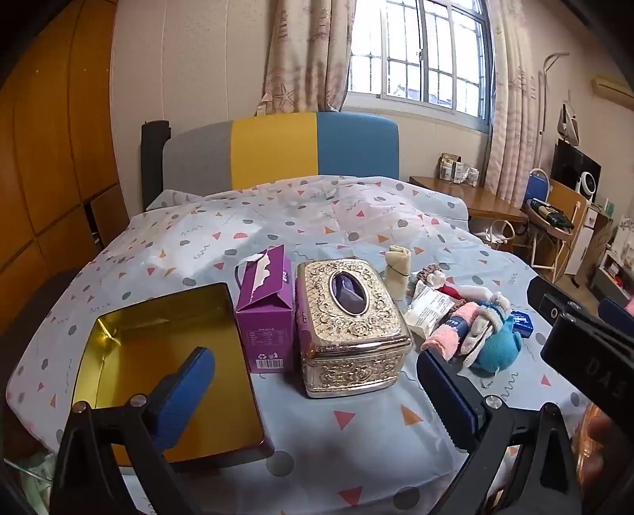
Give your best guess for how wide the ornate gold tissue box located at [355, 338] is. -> 0.117 meters.
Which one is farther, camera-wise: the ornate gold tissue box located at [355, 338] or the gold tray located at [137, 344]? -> The gold tray.
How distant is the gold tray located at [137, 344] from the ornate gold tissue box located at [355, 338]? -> 0.366 meters.
